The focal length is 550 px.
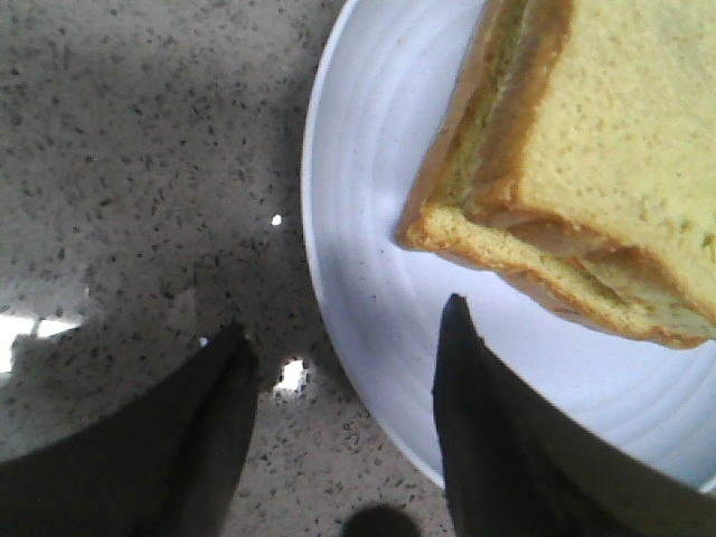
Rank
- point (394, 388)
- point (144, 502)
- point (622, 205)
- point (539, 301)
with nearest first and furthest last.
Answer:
point (144, 502)
point (622, 205)
point (394, 388)
point (539, 301)

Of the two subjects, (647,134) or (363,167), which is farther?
(363,167)

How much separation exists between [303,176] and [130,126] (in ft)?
0.19

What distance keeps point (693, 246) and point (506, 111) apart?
0.223 feet

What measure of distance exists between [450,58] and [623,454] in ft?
0.52

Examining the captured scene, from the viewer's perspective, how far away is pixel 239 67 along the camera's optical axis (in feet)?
0.60

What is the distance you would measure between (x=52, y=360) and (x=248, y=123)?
9.3cm

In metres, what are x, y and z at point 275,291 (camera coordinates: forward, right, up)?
(0.183, -0.028, -0.016)

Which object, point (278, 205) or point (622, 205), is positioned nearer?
point (622, 205)

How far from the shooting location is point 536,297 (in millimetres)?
204

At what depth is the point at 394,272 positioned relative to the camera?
19.4 centimetres

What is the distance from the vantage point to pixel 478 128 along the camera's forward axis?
0.18m

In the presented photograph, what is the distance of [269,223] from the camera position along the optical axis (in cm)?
18.3

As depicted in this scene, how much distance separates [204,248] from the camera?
17.6 centimetres

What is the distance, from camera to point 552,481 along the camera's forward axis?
73mm

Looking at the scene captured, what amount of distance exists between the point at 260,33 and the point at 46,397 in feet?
0.43

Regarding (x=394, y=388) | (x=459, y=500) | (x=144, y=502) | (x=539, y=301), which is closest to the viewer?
(x=144, y=502)

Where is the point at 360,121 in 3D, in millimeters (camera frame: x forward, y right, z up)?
(185, 1, 41)

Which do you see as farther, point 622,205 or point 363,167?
point 363,167

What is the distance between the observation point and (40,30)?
163 millimetres

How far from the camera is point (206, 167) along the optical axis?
0.580 ft

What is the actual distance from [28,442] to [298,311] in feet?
0.28

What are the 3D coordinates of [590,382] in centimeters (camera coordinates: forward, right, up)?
(22.0, 9.2, -5.5)
